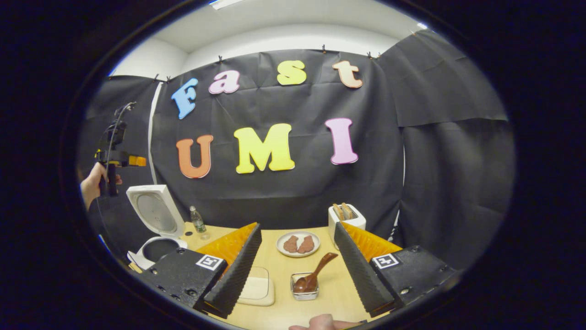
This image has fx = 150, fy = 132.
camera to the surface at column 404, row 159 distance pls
approximately 83.4 centimeters

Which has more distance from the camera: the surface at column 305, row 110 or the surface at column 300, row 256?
the surface at column 305, row 110

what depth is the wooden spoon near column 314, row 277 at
approximately 28.8 centimeters

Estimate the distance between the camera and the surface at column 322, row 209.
approximately 87.4 centimeters

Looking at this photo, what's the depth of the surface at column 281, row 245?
approximately 59.3 centimeters

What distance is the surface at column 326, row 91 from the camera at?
approximately 86.0 centimeters

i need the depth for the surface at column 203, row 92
approximately 78.8 centimeters

